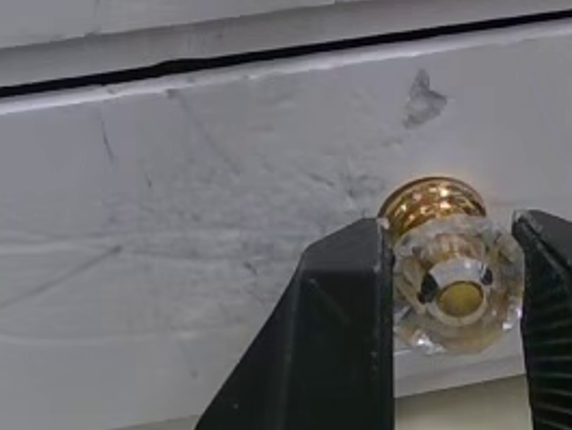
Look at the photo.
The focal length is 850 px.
[request] distance from the surface at (327, 370) to the surface at (253, 348) (millimetres)? Roughly is fine.
[reply] 9 mm
[request] How distant is the surface at (277, 150) from the surface at (14, 154)?
(A) 16 mm
(B) 29 mm
(C) 101 mm
(D) 54 mm
[reply] (B)
[request] Which object, the surface at (268, 202) or the surface at (253, 348), has more distance to the camera?
(A) the surface at (268, 202)
(B) the surface at (253, 348)
[reply] (A)
[request] From the camera, how far is the surface at (14, 154)?
(A) 68 mm
(B) 97 mm
[reply] (B)
[request] Less than 200 mm from the camera: is that where the surface at (327, 370) is?
(A) Yes
(B) No
[reply] (A)
[request] What's the depth of the surface at (134, 243) in this frame?
(A) 20 mm
(B) 104 mm
(C) 34 mm
(D) 60 mm
[reply] (B)
[request] Is the surface at (277, 150) at less than 200 mm from the camera?
(A) Yes
(B) No
[reply] (A)
